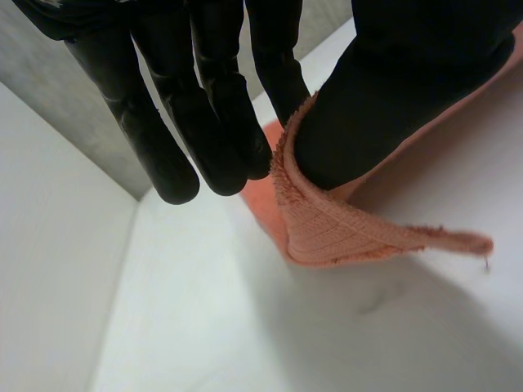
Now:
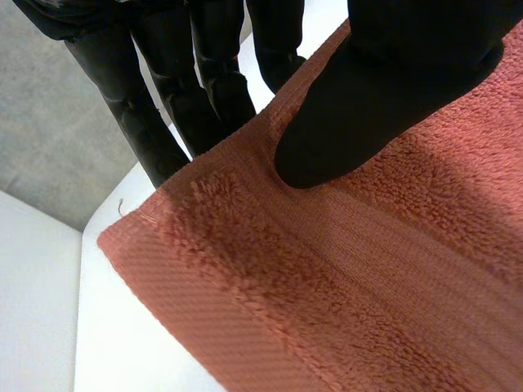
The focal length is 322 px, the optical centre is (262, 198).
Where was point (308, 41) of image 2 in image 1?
hidden
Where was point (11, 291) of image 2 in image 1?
[75, 236]
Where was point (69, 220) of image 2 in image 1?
[130, 188]
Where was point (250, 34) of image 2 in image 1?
[321, 44]
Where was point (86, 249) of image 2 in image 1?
[139, 216]
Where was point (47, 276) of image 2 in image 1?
[104, 231]
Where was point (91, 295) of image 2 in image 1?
[136, 254]
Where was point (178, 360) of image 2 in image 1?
[192, 317]
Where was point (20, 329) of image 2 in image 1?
[76, 267]
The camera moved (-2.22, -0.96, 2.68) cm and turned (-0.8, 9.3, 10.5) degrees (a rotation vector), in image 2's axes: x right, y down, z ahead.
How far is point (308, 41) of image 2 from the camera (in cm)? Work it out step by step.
Match in image 1: hidden, so can't triangulate
Estimated depth ≈ 41.5 cm
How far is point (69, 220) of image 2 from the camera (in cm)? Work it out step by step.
Match in image 1: (130, 188)
Lens distortion: small
Without the rotation = (130, 188) rotated by (0.8, -9.3, -10.5) degrees = (64, 214)
Shift in y = 214 - 220 = -6 px, too small to triangulate
Estimated depth ≈ 61.8 cm
